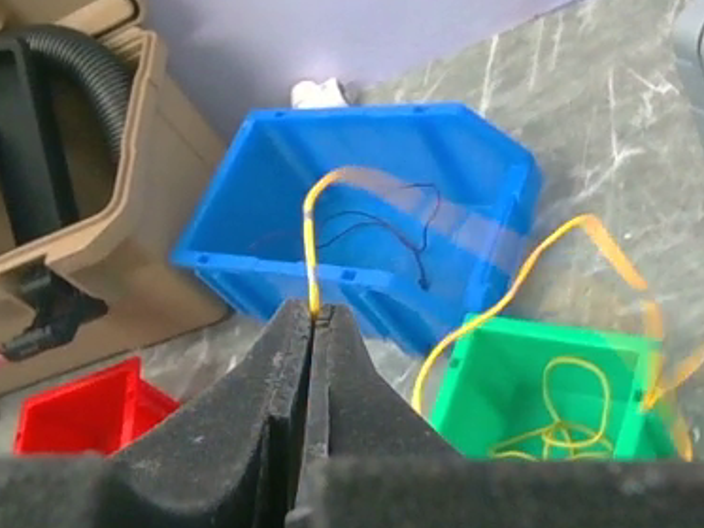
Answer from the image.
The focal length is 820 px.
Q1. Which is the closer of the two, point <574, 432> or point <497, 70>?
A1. point <574, 432>

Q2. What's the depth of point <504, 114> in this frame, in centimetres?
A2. 70.9

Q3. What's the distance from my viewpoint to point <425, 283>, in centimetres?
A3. 64.1

